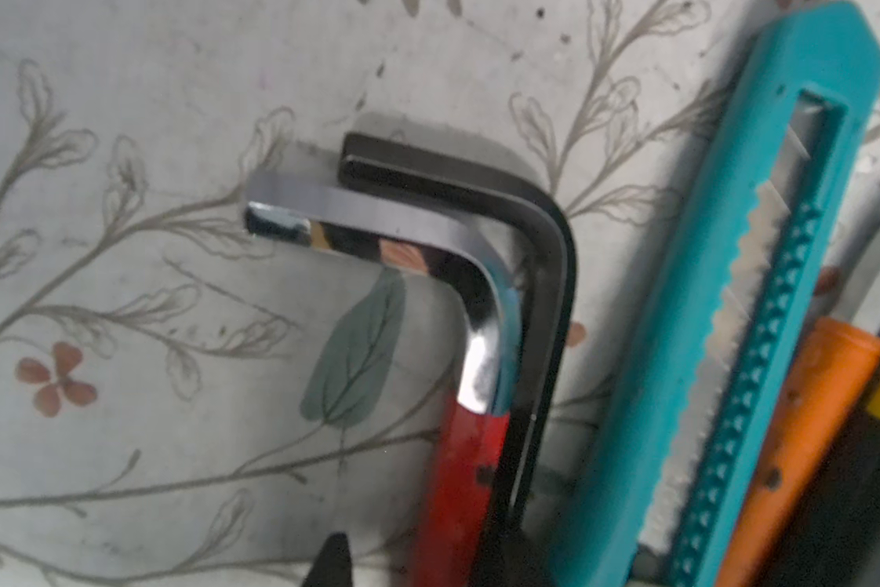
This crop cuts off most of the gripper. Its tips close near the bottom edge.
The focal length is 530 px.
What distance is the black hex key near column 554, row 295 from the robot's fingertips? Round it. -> 5 centimeters
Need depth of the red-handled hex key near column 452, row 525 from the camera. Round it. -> 9 centimeters
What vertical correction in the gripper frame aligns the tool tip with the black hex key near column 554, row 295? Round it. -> up: 4 centimeters
